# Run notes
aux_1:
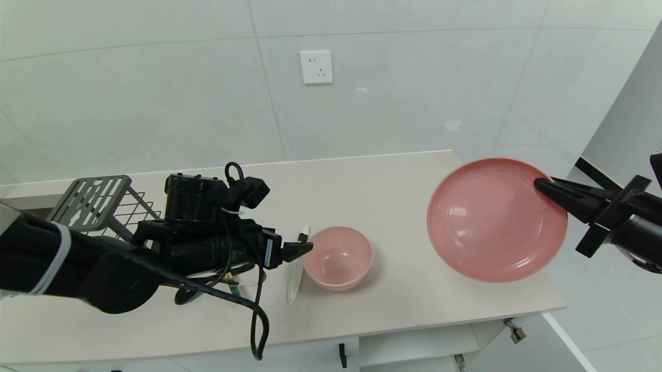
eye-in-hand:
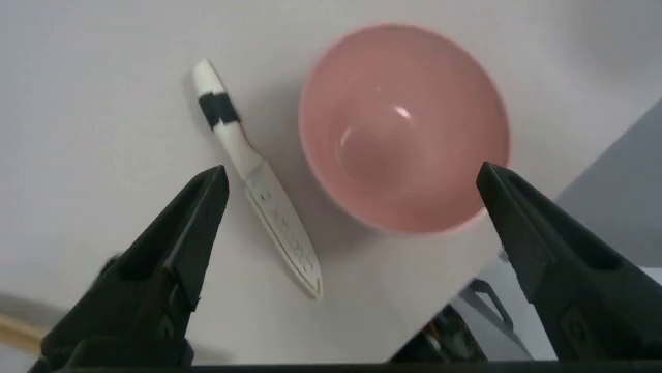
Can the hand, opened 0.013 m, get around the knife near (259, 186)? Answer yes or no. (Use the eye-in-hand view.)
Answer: no
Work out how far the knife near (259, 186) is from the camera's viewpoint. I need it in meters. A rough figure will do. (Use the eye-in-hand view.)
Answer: The knife near (259, 186) sits about 0.26 m away.
